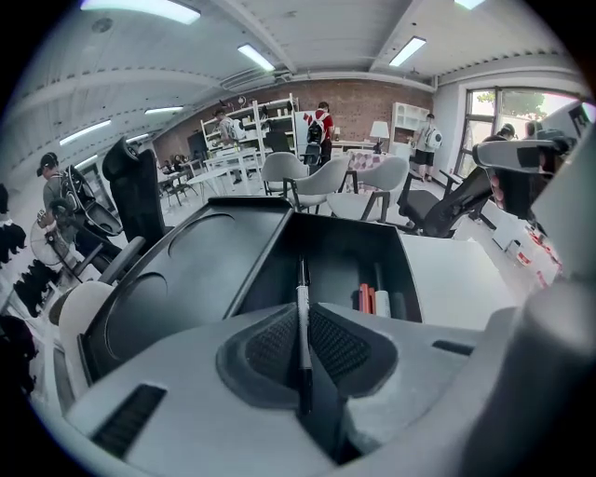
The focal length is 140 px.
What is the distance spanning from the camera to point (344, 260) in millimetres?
183

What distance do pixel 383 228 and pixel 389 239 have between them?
1.6cm

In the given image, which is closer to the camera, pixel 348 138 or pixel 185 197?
pixel 185 197

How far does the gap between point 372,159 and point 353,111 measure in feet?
9.83

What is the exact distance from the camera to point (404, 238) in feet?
0.68

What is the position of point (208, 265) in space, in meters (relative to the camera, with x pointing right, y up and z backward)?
(-0.077, -0.025, -0.103)

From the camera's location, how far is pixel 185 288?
0.280 feet

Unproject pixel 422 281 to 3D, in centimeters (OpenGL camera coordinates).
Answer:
(15.8, -6.1, -14.3)

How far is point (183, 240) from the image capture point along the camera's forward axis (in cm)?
13.0

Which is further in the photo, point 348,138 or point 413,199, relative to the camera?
point 348,138

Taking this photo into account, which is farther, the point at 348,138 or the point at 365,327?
the point at 348,138

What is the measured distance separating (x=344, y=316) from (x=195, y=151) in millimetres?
5571

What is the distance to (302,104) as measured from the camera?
2.93 metres

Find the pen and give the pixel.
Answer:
(303, 279)

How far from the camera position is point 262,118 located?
117.98 inches

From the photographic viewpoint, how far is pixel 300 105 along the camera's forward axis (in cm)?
295.0

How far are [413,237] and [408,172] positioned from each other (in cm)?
80.5

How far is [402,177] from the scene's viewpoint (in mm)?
733
